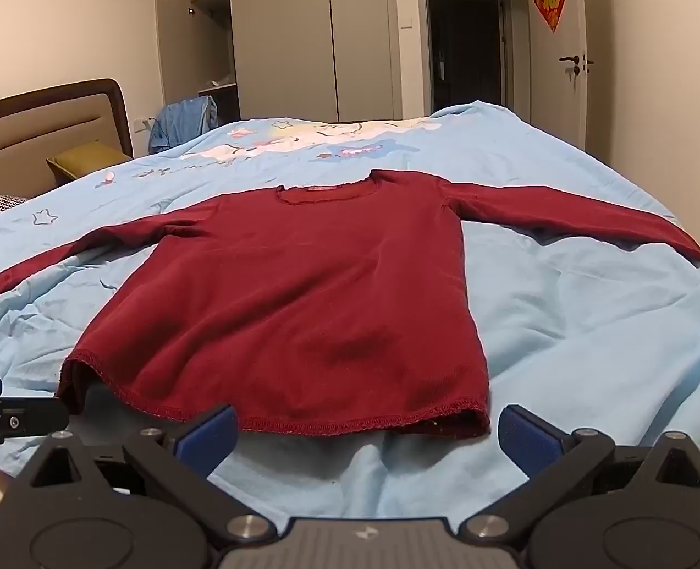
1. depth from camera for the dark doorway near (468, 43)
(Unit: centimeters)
381.1 cm.
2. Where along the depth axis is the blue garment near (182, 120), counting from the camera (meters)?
2.709 m.
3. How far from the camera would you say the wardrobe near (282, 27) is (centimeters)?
273.2 cm.
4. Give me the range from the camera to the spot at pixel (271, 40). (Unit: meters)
2.801 m.
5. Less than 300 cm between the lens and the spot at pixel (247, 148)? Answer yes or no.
Yes.
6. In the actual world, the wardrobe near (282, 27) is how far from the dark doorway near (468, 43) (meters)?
2.215 m.
